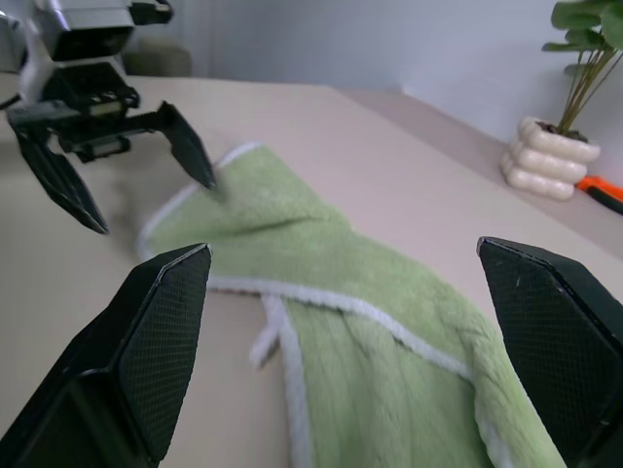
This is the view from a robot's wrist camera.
How far does the towel @ (371, 341) lie from the point of view of this shot? Answer in cm. Leave out the unit.
22.0
Depth to point (70, 151), please. Answer in cm. Leave out the unit.
24.3
What's the camera depth reading for point (239, 177)? Answer in cm. Leave out the unit.
29.5
Does point (413, 288) appear deeper in the image than point (525, 359)?
Yep.
I'd like the distance from the camera to point (585, 292). Answer in cm. Leave out the unit.
6.6
Which has more distance from the camera: point (195, 227) or point (133, 299)?
point (195, 227)
